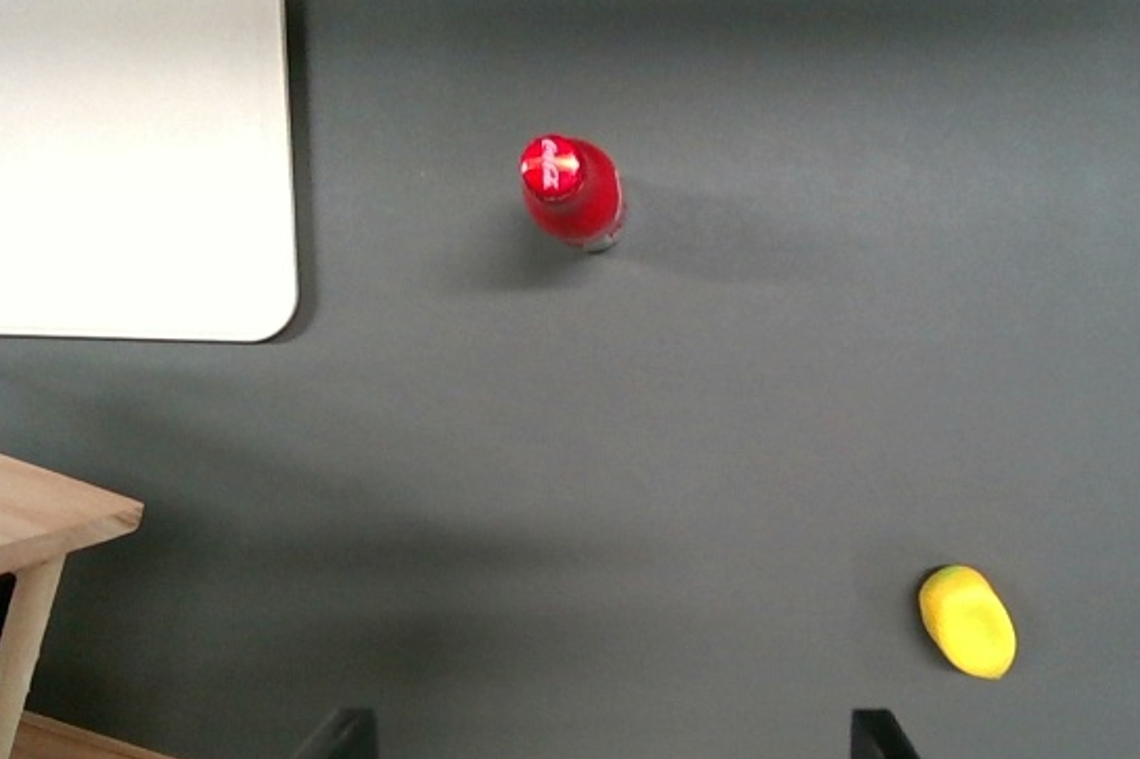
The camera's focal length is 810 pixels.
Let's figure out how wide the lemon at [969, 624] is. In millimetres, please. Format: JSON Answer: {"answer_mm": 54}
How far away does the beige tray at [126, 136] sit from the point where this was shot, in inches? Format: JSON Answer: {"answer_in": 21.0}
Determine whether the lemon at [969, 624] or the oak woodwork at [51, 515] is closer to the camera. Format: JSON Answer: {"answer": "oak woodwork"}
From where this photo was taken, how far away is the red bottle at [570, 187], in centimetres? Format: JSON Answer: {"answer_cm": 36.3}
